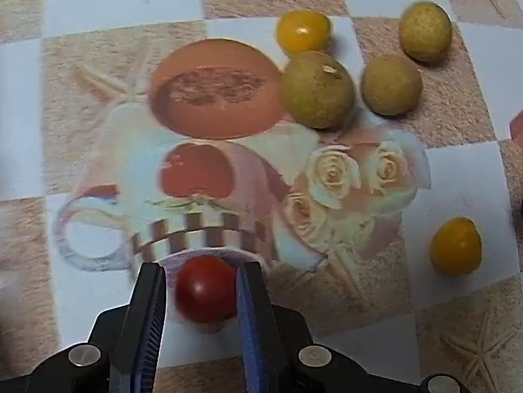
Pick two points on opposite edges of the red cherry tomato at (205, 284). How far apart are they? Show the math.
True size ≈ 2.4 cm
Edge pixels: (205, 254), (205, 326)
Apparent size = 326 - 254 = 72 px
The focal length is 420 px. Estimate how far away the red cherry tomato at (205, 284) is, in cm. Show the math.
Distance from the camera = focal length * true size / apparent size = 420 * 2.4 / 72 = 14.0 cm
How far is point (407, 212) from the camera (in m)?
0.153
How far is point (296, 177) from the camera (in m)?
0.152
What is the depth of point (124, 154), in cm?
14.8
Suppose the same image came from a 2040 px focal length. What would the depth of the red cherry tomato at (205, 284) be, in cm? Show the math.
Distance from the camera = focal length * true size / apparent size = 2040 * 2.4 / 72 = 68.0 cm
